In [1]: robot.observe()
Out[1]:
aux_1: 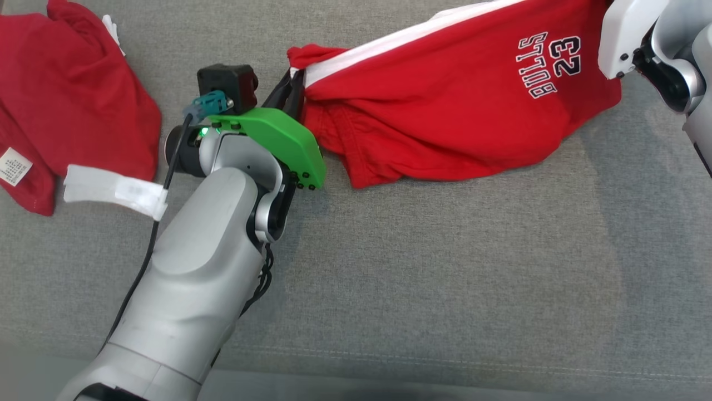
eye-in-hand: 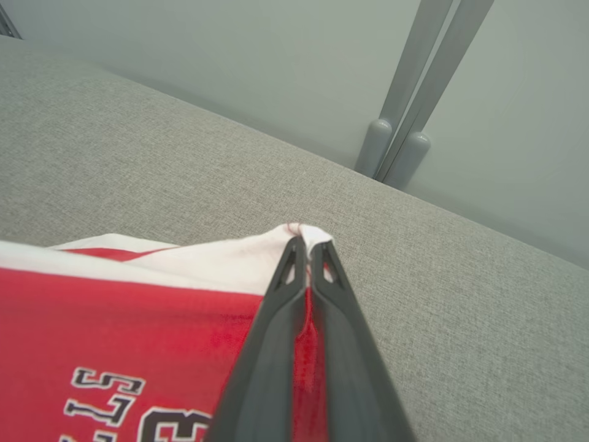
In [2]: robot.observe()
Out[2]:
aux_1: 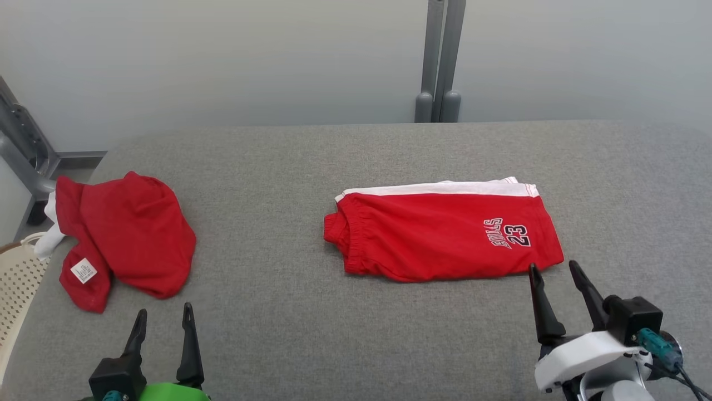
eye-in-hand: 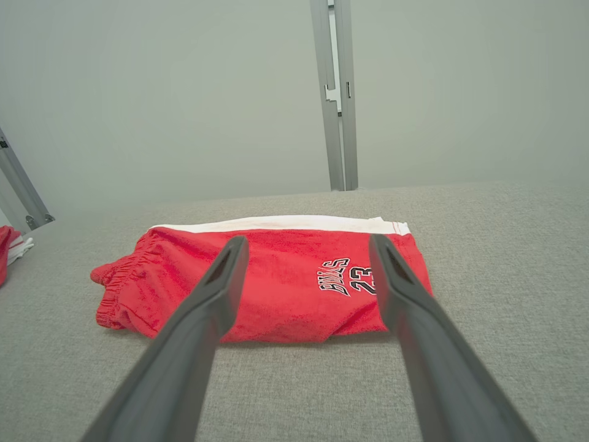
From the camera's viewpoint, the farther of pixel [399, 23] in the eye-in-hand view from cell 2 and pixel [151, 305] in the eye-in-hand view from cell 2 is pixel [399, 23] in the eye-in-hand view from cell 2.
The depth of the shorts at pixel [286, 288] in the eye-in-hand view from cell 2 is 25.9 cm.
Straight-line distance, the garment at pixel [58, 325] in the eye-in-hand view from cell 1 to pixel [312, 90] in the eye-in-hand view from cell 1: 49.0 cm.
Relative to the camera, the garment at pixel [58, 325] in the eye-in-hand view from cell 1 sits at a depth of 13.9 cm.
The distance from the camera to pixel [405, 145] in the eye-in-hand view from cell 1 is 52.1 cm.
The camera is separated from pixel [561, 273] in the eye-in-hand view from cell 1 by 24.1 cm.
